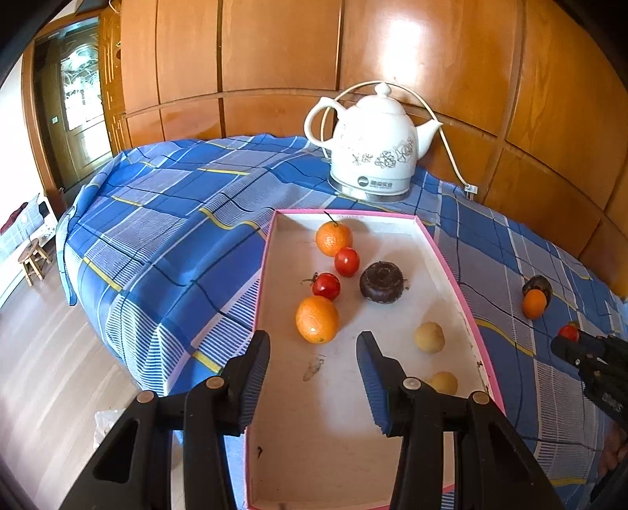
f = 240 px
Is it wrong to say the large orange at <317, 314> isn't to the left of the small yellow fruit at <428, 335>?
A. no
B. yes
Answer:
B
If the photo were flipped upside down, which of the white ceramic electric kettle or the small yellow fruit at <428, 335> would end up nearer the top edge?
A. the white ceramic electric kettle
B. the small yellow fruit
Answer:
B
